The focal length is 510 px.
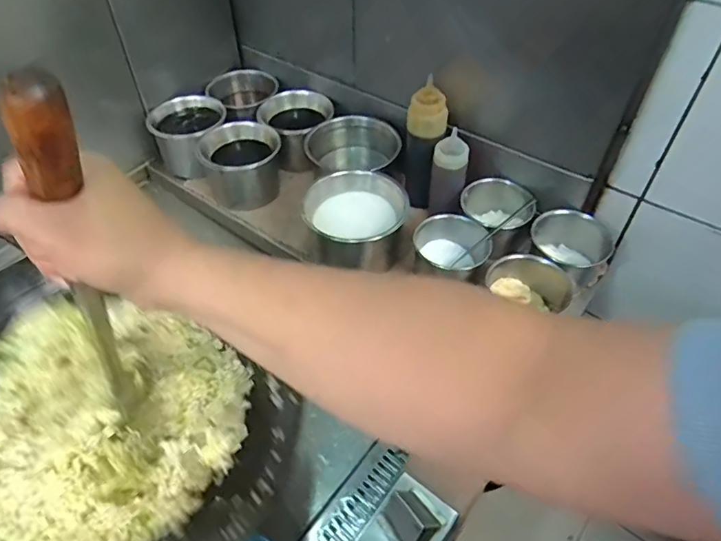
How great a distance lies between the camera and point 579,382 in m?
0.262

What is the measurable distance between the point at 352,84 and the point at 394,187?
286 mm

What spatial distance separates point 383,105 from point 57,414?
74.9cm

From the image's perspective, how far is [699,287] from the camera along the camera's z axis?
2.804ft

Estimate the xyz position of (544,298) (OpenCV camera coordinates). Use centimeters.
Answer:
(28.4, 4.2, 79.7)

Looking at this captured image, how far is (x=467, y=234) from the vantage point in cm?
83.5

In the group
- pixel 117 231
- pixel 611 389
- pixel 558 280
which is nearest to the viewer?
pixel 611 389

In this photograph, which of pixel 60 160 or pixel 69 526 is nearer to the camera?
pixel 60 160

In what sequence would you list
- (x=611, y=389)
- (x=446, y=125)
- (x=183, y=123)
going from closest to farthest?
(x=611, y=389), (x=446, y=125), (x=183, y=123)

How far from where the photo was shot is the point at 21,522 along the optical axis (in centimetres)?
50.6

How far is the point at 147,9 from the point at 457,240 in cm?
87.1

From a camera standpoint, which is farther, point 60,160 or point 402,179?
point 402,179

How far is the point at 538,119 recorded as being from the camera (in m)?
0.865

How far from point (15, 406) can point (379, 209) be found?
56.5 centimetres

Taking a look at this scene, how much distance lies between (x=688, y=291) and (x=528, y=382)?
2.467 feet

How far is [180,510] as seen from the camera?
0.531 meters

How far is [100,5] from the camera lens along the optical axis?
33.92 inches

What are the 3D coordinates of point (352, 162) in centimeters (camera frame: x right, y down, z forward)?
(-1.7, -21.3, 100.4)

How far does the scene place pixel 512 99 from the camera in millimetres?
864

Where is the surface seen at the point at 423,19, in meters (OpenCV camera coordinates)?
(0.106, -0.425, 0.864)

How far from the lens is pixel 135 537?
0.510 m

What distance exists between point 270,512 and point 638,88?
0.717m
